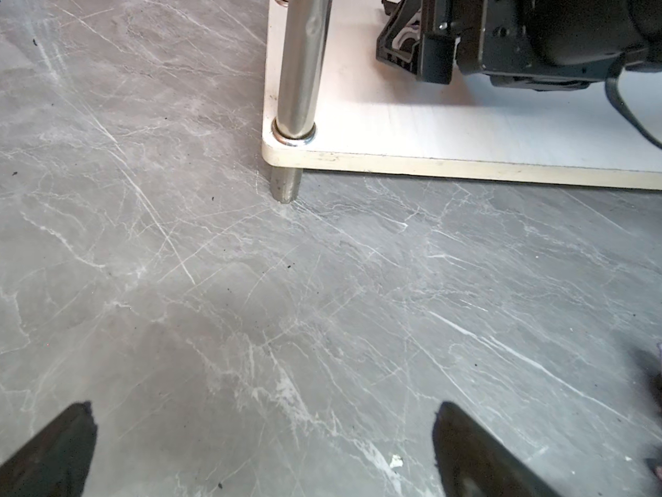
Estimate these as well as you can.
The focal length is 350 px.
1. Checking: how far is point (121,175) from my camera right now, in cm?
It's about 26 cm away.
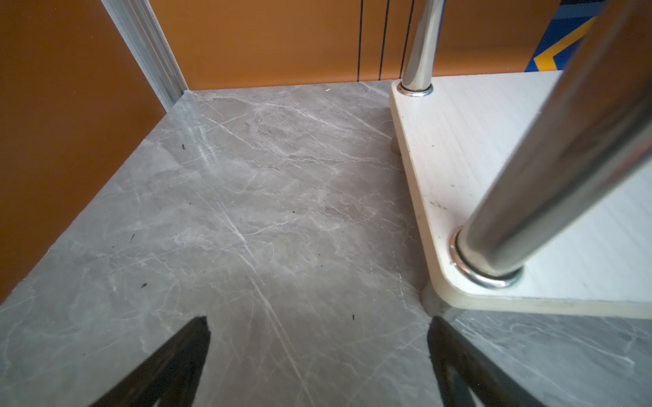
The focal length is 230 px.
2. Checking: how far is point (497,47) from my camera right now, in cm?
It's about 36 cm away.
